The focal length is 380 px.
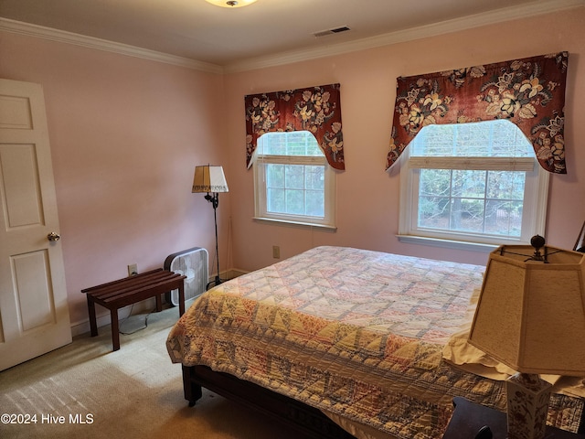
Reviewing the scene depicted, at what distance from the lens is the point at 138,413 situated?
7.20ft

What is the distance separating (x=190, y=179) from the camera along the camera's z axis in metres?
4.01

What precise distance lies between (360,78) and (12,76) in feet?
8.77

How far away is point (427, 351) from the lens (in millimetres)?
1473

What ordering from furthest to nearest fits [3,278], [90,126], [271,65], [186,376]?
[271,65] > [90,126] > [3,278] > [186,376]

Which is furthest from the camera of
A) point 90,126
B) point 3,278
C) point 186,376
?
point 90,126

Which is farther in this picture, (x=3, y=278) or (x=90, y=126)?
(x=90, y=126)

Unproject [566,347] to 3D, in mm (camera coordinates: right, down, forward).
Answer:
(582, 273, 805)

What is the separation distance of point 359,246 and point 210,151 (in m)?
1.95

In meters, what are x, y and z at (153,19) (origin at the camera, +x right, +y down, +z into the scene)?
(-0.99, -1.42, 2.69)

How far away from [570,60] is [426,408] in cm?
241

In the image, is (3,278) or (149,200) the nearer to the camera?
(3,278)

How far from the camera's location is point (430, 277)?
2.28 metres

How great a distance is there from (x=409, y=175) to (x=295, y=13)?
60.8 inches

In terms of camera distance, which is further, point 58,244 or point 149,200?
point 149,200

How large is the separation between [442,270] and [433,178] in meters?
1.01

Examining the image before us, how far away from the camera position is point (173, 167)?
12.5 feet

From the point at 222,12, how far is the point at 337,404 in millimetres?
2494

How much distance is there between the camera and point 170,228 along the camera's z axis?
3.85 m

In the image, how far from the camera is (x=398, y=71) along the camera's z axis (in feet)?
10.2

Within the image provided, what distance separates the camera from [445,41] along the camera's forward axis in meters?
2.89

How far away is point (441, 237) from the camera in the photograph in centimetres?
315

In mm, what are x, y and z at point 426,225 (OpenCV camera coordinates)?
(1145, 51, 3238)
